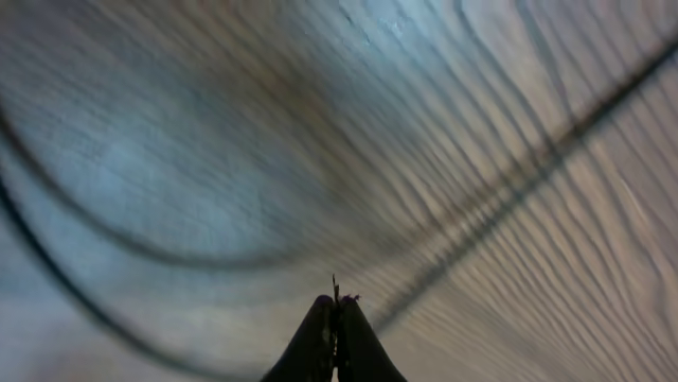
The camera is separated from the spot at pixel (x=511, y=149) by 11.3 centimetres.
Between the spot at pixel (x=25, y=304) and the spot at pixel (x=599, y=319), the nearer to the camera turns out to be the spot at pixel (x=25, y=304).
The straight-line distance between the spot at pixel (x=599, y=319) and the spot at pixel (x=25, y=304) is 25.5 centimetres.
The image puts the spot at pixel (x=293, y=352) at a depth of 6.3 centimetres.
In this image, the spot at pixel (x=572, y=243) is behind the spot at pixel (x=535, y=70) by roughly 4.4 centimetres.
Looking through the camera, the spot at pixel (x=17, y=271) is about 11.0 centimetres away.
